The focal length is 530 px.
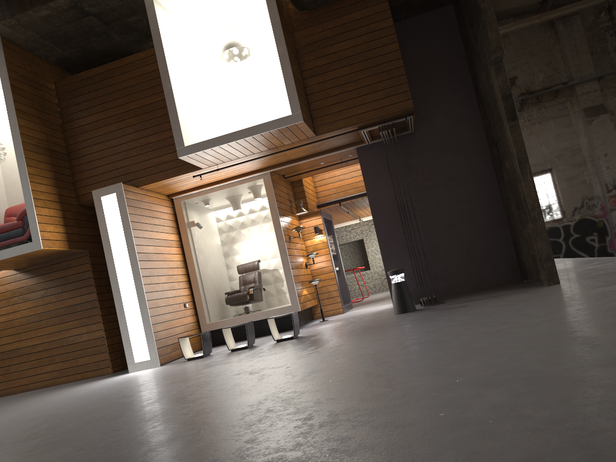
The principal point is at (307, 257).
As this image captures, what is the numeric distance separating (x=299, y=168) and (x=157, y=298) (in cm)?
375

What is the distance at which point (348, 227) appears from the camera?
1938 cm

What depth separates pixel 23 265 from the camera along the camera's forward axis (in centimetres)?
951

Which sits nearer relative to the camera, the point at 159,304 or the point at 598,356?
the point at 598,356

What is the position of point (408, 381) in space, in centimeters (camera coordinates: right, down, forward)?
(62, 76, 330)

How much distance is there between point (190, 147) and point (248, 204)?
391 cm

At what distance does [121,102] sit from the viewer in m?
9.33

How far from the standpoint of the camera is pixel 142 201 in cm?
936

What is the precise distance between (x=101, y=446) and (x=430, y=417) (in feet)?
7.16

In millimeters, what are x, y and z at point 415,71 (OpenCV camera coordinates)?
(1954, -3362, 9643)

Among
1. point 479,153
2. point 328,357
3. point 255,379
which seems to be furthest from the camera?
point 479,153

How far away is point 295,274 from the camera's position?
33.6 ft

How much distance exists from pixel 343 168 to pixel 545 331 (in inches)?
372

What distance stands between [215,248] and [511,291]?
6.33 meters

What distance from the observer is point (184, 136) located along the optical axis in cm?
817

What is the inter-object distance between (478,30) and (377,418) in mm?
7029

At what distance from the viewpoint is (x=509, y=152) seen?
776 cm

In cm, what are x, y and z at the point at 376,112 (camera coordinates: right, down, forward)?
(107, -229, 839)

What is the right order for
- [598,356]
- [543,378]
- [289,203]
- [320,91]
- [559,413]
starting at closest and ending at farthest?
1. [559,413]
2. [543,378]
3. [598,356]
4. [320,91]
5. [289,203]

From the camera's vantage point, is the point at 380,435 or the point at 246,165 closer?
the point at 380,435

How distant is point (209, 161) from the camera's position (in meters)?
8.66

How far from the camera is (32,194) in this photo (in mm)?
8400

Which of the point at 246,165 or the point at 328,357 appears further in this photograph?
the point at 246,165
